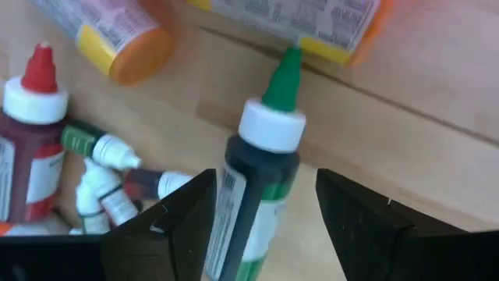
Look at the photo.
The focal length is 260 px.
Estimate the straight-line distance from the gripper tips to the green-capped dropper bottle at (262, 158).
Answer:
0.013 meters
